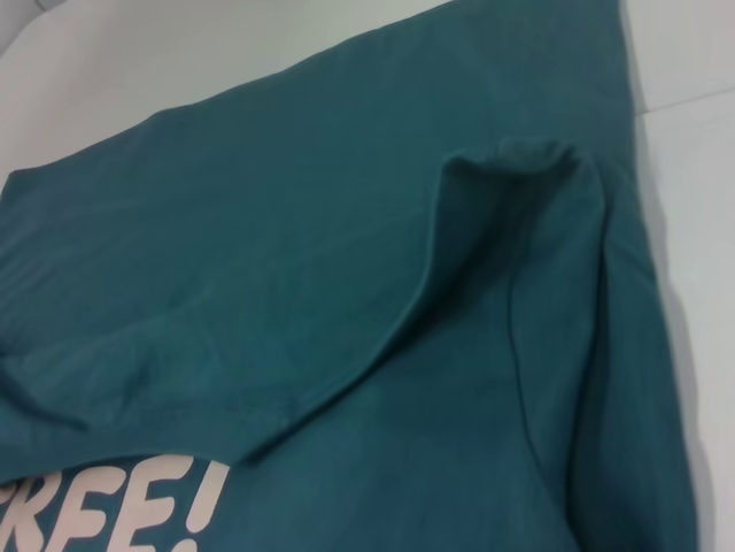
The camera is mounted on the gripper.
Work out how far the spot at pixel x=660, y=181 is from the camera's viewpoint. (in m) approximately 0.295 m
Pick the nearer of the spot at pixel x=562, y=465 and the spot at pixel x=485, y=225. the spot at pixel x=562, y=465
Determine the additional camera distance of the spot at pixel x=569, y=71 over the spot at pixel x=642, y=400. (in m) approximately 0.127 m
